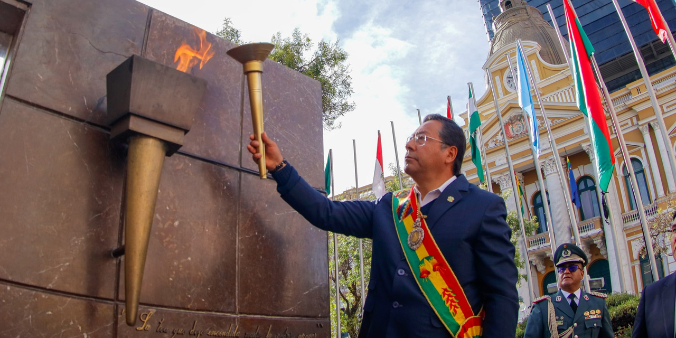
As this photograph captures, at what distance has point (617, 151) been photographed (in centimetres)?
1955

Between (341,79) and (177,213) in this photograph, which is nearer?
(177,213)

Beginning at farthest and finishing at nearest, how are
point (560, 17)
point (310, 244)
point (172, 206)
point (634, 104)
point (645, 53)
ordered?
point (560, 17) → point (645, 53) → point (634, 104) → point (310, 244) → point (172, 206)

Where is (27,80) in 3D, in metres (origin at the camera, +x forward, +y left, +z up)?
(2.16, 1.19, 0.34)

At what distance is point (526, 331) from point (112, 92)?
370 cm

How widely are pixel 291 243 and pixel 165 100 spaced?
106 centimetres

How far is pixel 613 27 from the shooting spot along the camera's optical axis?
38.3 m

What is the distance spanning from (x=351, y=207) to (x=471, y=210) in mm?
597

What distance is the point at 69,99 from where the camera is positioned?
2258 mm

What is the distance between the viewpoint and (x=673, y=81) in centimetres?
2006

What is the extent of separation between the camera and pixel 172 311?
231cm

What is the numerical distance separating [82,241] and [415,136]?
159 centimetres

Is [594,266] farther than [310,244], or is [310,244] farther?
[594,266]

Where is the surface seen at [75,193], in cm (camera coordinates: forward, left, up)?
(215, 100, -9)

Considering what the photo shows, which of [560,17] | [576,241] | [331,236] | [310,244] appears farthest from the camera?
[560,17]

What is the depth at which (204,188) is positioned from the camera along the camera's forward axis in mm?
2609

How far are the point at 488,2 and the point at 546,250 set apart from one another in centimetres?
3281

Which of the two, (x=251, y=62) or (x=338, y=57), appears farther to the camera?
(x=338, y=57)

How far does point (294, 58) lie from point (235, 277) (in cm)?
969

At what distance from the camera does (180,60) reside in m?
2.74

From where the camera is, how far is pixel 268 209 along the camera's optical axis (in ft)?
9.50

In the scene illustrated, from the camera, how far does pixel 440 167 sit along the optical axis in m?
2.77

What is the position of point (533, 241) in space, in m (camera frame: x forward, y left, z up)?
(22.39, -7.78, -2.89)
